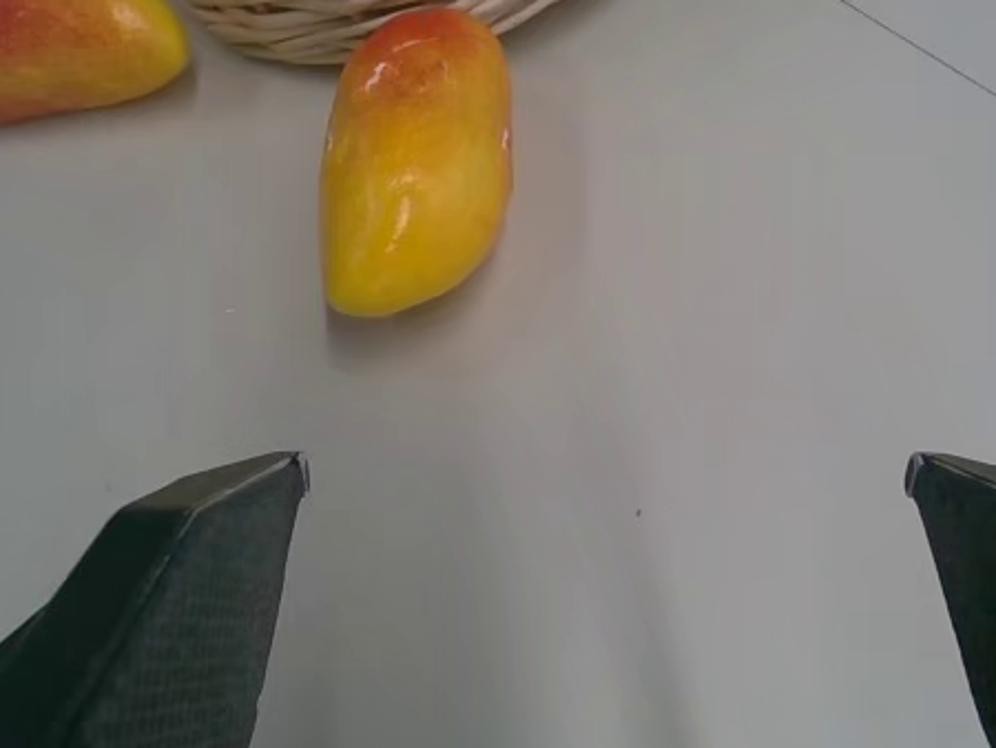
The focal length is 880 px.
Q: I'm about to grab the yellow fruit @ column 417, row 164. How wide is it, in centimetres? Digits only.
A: 5
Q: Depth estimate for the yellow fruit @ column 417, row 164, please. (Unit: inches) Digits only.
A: 9
